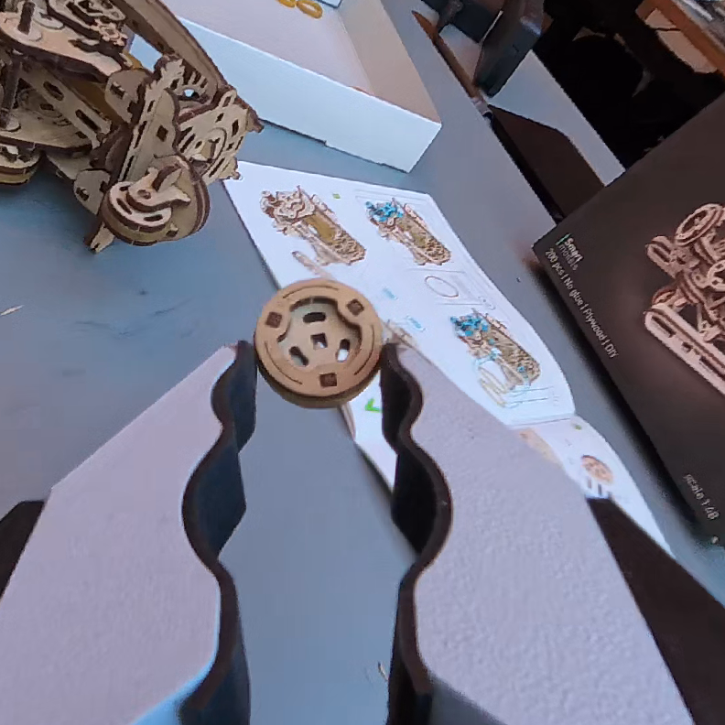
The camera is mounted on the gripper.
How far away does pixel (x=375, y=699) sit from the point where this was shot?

The camera is 206 millimeters from pixel (x=375, y=699).

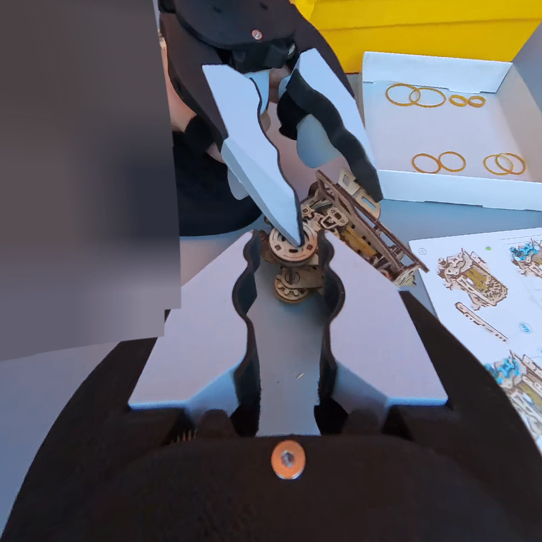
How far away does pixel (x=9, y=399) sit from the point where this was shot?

The camera is 199 millimeters from pixel (x=9, y=399).

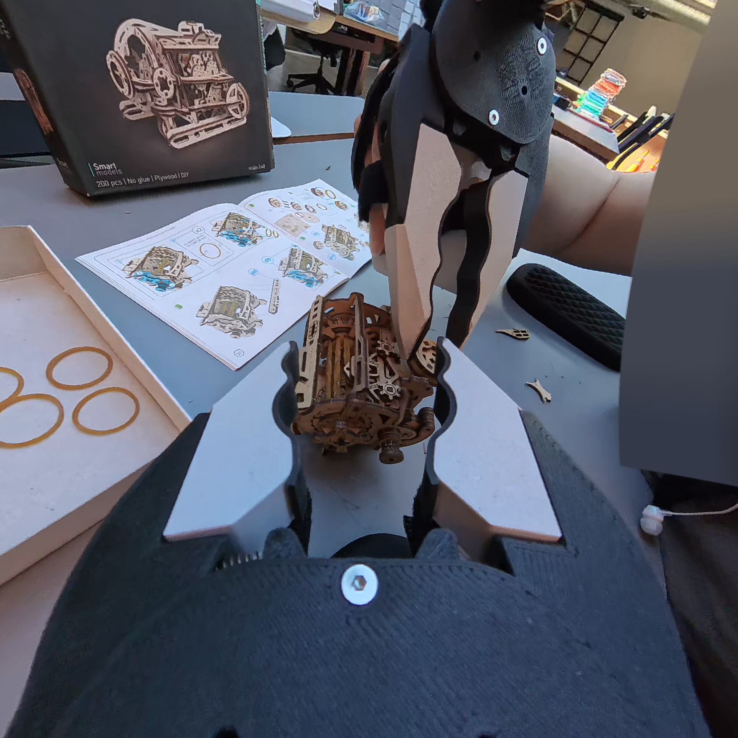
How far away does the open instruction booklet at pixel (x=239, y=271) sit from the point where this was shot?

The camera is 259 millimeters from the open instruction booklet at pixel (x=239, y=271).

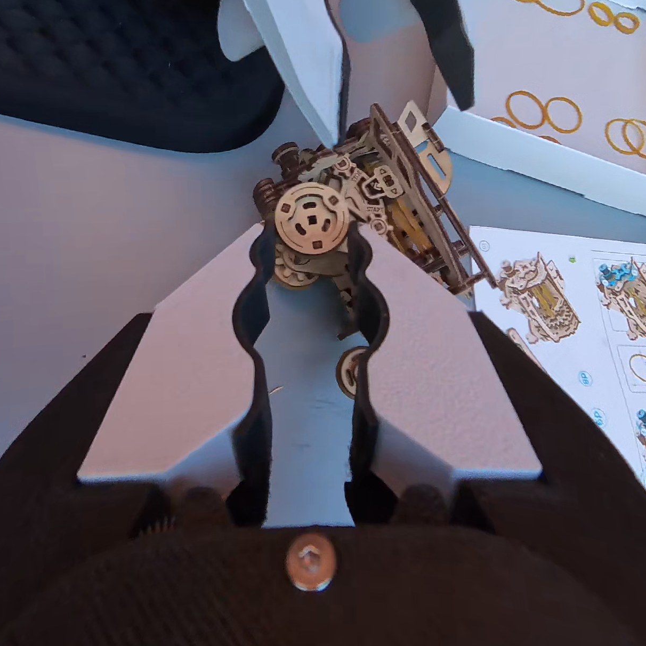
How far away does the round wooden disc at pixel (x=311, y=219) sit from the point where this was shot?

The camera is 148 millimeters from the round wooden disc at pixel (x=311, y=219).

